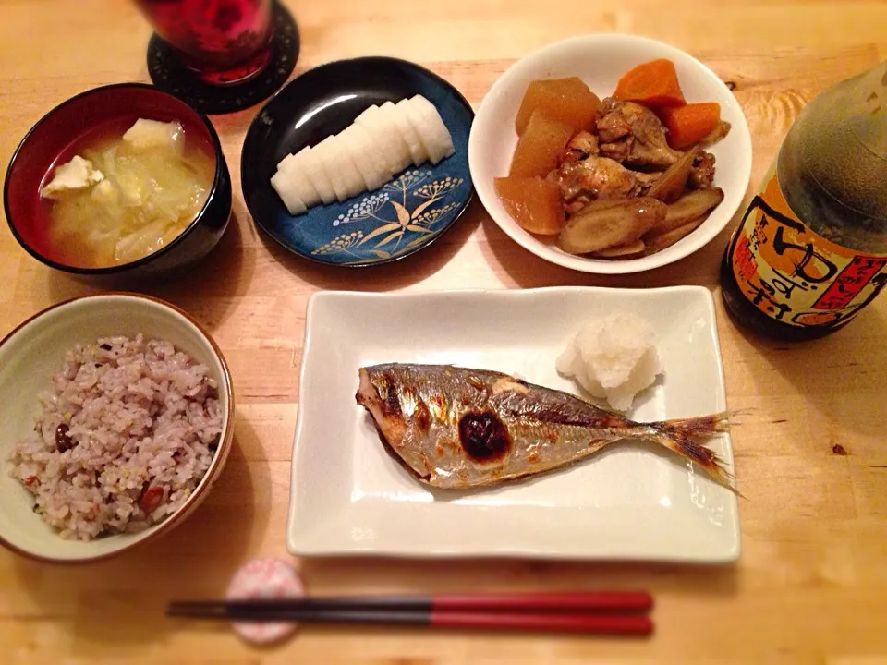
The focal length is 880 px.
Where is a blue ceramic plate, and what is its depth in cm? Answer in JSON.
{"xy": [371, 211], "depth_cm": 50.3}
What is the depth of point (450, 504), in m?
0.42
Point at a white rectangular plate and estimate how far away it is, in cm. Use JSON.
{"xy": [530, 508], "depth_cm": 41.5}
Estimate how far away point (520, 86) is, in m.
0.50
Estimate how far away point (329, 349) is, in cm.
44.7
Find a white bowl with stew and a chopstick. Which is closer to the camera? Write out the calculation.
White bowl with stew: pixel (601, 81), depth ≈ 51.6 cm
Chopstick: pixel (451, 610), depth ≈ 39.4 cm
Comparison: 39.4 < 51.6
Answer: chopstick
